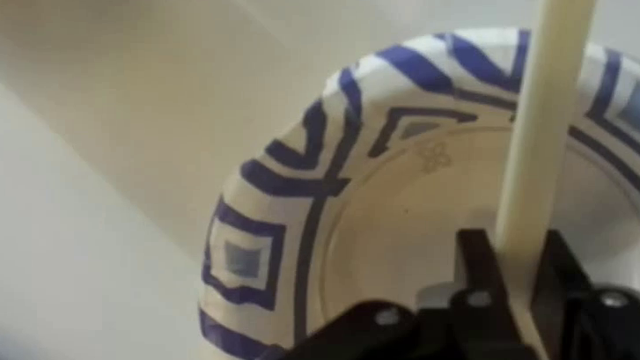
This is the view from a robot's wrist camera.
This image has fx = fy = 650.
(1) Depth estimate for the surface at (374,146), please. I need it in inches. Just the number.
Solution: 6
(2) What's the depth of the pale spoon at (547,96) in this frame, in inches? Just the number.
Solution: 5
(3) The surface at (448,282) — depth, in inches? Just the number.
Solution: 8
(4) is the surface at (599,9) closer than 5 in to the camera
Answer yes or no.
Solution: no
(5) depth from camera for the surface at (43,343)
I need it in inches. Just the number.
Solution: 9
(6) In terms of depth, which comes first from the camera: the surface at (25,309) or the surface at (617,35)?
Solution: surface at (617,35)
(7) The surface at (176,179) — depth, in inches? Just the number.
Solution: 8
